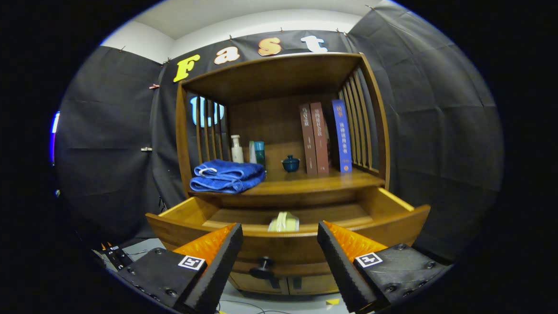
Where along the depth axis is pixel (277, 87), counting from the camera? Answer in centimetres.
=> 53.4 centimetres
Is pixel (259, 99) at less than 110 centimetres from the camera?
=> yes
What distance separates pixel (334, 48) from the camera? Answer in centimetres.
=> 95.2 centimetres
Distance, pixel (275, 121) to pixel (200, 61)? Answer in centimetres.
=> 115.6 centimetres
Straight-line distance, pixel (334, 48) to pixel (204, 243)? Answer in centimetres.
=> 151.2 centimetres
